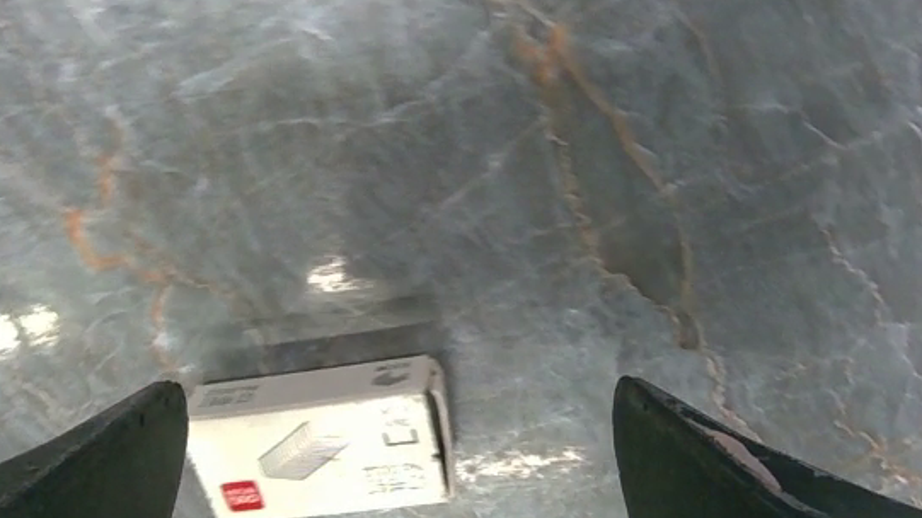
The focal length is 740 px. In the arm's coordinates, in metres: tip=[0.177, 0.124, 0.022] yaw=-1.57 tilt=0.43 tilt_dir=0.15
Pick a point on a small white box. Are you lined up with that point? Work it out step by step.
Small white box: at (319, 442)
Going straight down, the gripper lands at: (396, 393)
Gap right in the picture ≈ -0.017 m
Gap up in the picture ≈ -0.013 m
Picture right, in the arm's axes = (cos(yaw), sin(yaw)) = (cos(-1.57), sin(-1.57)) = (0.001, -1.000)
Picture up, in the arm's axes = (-sin(yaw), cos(yaw)) = (1.000, 0.001)
Move = gap right × picture right + gap up × picture up = -0.017 × (0.001, -1.000) + (-0.013) × (1.000, 0.001) = (-0.013, 0.017) m
Goal = tip + move = (0.177, 0.124) + (-0.013, 0.017) = (0.164, 0.141) m
Distance to move = √((-0.013)² + 0.017²) = 0.021 m
Lined up (within 0.02 m)? 0.021 ≥ 0.02, so no
